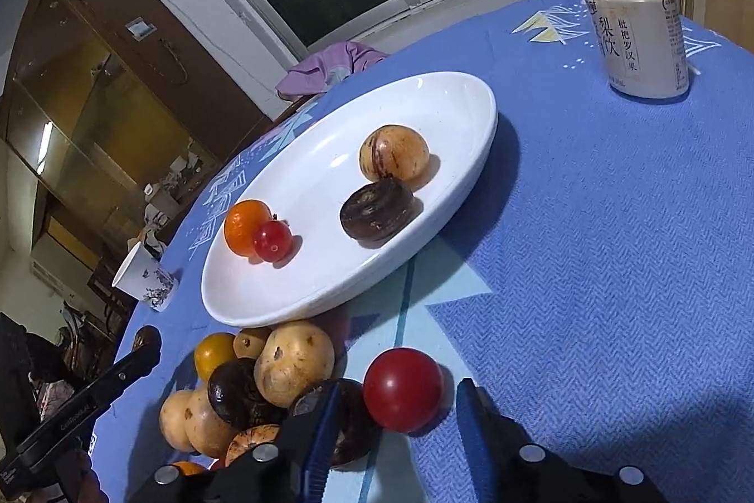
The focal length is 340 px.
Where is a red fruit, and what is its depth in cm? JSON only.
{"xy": [403, 383], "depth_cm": 11.7}
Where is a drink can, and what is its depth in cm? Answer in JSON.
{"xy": [632, 53], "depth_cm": 13.1}
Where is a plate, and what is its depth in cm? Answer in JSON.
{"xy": [310, 179], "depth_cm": 30.6}
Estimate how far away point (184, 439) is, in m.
0.18
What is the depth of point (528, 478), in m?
0.07
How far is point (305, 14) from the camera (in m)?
1.05
